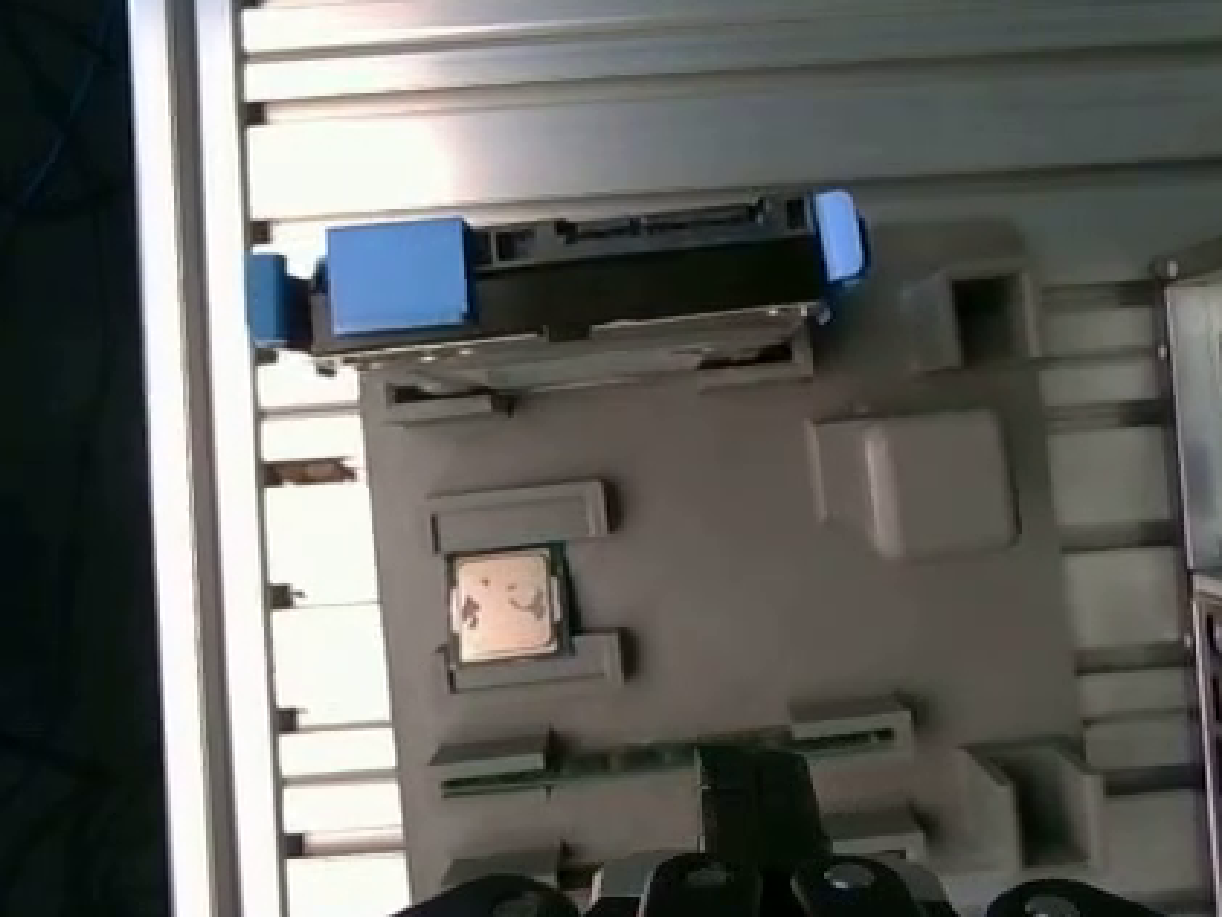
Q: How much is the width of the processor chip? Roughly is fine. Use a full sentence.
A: Measured across, the processor chip comes to 35 mm.
